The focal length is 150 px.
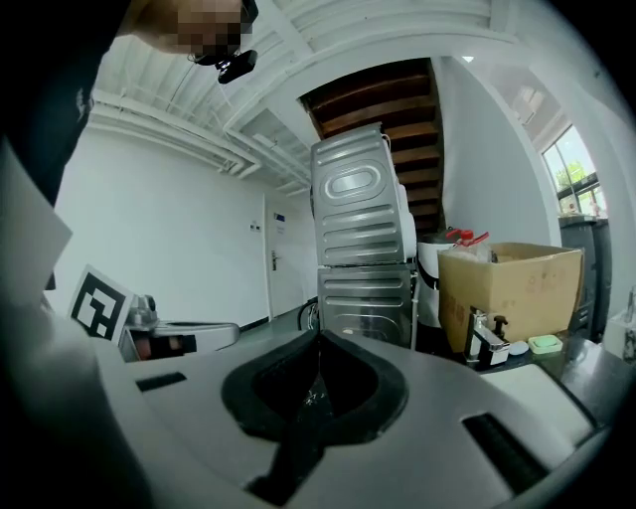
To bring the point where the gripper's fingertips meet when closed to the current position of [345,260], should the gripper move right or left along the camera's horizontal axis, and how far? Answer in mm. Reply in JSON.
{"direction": "right", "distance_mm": 144}

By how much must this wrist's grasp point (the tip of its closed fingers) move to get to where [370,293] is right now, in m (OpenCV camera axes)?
(0.262, 0.144, 0.618)

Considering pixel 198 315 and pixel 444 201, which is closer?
pixel 198 315

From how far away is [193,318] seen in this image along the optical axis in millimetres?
1300

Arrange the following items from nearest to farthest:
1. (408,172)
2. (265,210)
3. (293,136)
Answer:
(408,172) < (293,136) < (265,210)

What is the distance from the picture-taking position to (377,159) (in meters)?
0.702

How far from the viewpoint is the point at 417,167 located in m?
1.440

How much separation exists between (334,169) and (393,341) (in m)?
1.000

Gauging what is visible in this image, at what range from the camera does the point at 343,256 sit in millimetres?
794

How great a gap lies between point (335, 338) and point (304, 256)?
3.093m

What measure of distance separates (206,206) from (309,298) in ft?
8.324

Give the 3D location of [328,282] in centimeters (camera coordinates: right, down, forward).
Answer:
(5.0, 15.7, 83.2)

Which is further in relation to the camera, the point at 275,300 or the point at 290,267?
the point at 290,267

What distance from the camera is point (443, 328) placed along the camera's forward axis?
64.9 cm

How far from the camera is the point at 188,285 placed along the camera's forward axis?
1308mm

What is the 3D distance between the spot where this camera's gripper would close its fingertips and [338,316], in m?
0.763

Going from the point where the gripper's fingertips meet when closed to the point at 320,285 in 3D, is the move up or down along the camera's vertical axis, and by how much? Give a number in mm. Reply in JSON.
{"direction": "down", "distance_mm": 126}

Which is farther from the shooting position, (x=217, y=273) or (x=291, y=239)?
(x=291, y=239)

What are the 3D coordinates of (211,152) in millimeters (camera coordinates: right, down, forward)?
(-1379, -1302, 1446)

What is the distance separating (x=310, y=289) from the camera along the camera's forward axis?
10.626ft

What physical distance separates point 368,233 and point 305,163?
217.3 centimetres

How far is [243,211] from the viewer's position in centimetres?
201.1

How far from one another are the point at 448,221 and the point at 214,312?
10.992 ft

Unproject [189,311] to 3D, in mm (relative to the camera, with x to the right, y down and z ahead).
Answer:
(-1417, 619, 1274)

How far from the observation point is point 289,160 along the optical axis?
1.860m

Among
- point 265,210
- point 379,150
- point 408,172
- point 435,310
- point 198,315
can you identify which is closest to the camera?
point 379,150

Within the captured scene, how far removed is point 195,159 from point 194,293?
1626mm
